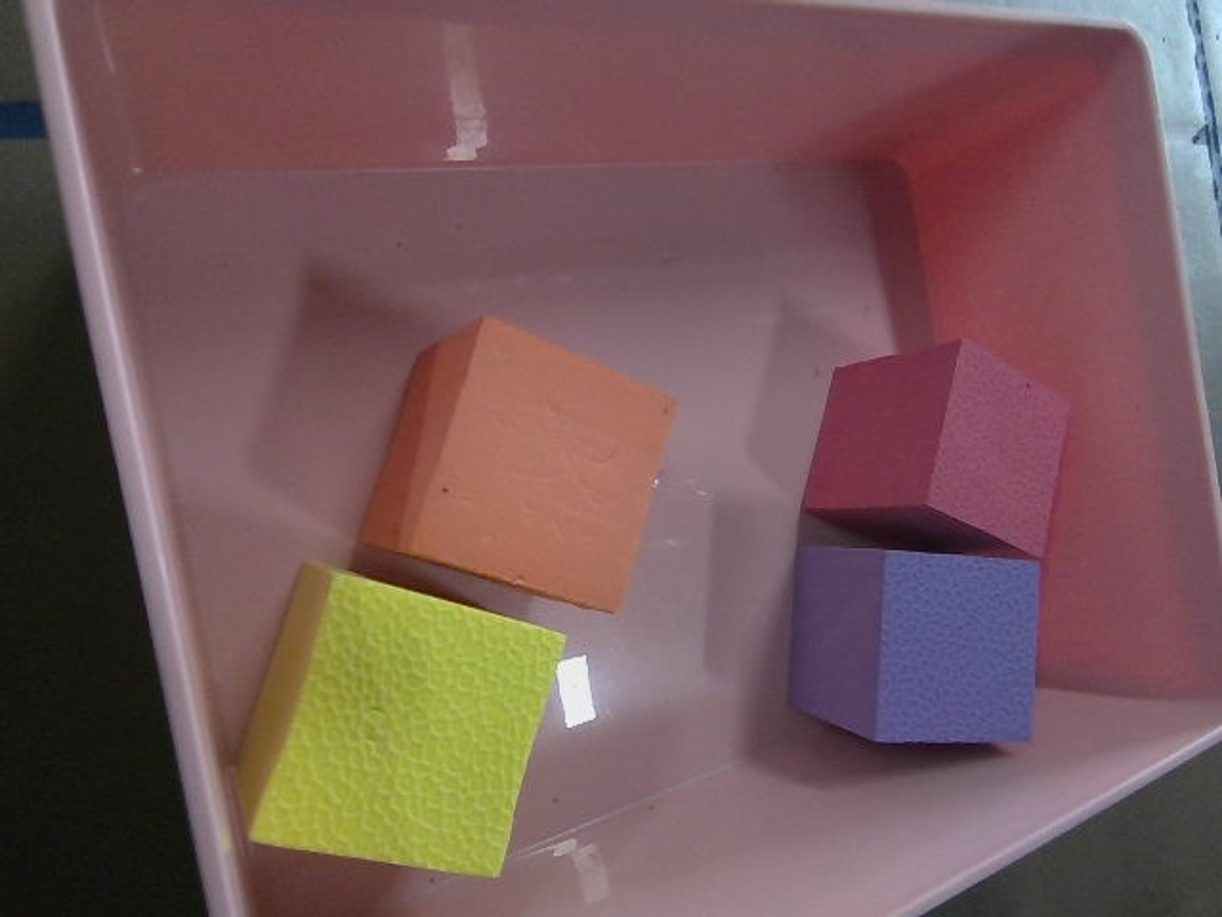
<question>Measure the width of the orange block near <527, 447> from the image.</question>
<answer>Probably around 7.7 cm.</answer>
